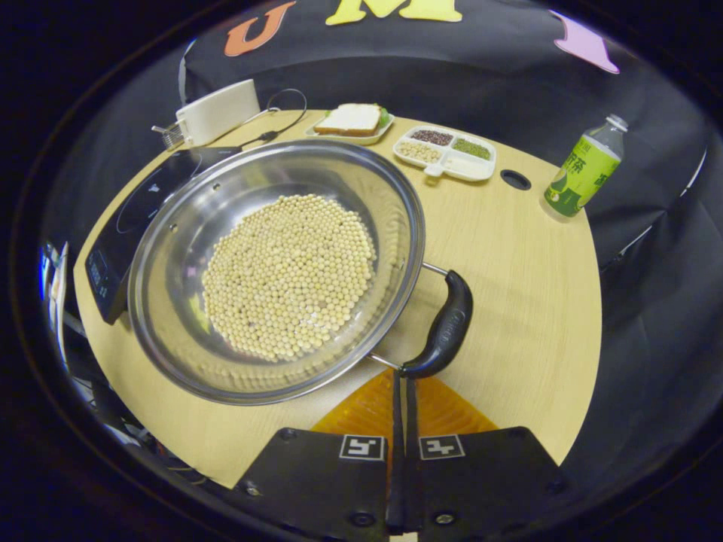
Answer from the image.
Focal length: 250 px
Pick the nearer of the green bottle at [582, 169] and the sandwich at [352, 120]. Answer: Should be the green bottle.
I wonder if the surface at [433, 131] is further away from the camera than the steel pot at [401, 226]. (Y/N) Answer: Y.
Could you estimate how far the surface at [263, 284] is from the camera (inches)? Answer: 8.7 inches.
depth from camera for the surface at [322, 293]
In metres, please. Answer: Its depth is about 0.210 metres.
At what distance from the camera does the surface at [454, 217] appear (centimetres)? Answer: Maybe 26.1 centimetres.
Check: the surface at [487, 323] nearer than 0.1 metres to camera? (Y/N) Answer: N.
